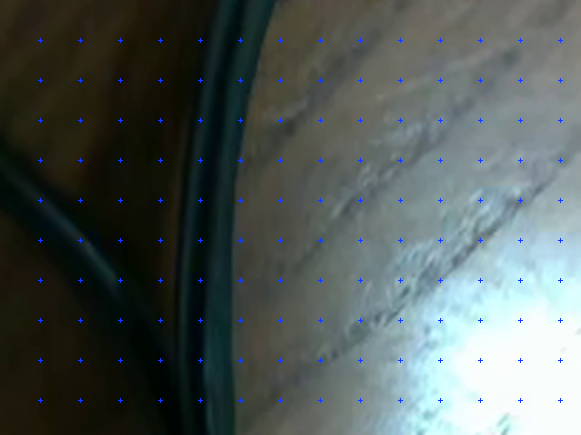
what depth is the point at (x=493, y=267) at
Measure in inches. Looks like 3.4 inches.
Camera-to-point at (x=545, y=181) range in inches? Roughly 3.4 inches.
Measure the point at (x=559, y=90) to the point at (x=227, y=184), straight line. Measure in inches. I get 1.2 inches.
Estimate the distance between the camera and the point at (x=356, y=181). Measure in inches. 3.3 inches from the camera.
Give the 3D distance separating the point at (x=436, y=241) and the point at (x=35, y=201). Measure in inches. About 1.4 inches apart.
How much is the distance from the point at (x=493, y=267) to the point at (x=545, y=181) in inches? It comes to 0.3 inches.
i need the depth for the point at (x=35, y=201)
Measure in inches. 3.1 inches or so.
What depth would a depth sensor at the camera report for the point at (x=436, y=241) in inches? Looks like 3.4 inches.
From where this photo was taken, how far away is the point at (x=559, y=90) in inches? It's about 3.3 inches away.
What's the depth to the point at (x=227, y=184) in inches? Depth: 3.1 inches.
